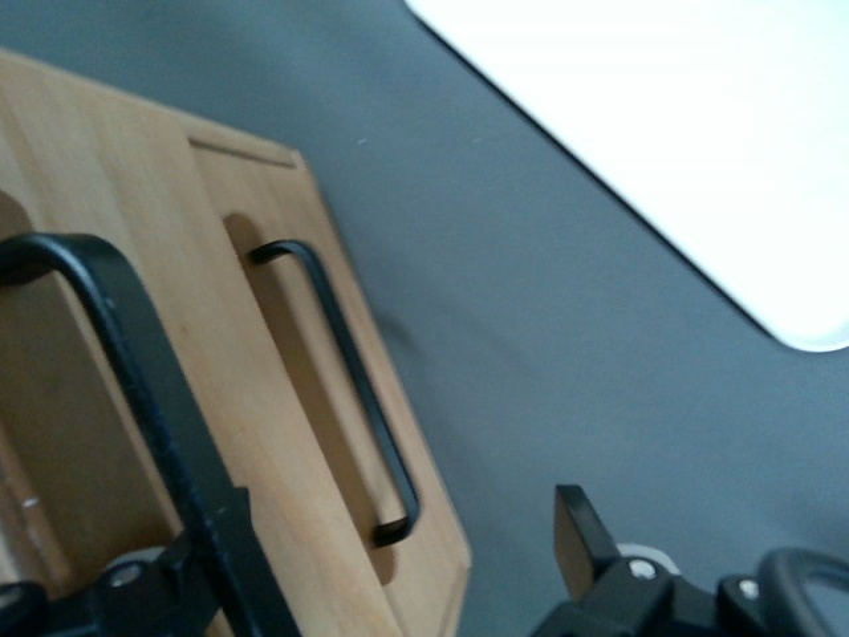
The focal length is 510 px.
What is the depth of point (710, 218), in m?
0.33
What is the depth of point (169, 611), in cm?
8.6
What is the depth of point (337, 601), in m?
0.22
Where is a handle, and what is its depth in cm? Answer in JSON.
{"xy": [214, 510], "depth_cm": 10.6}
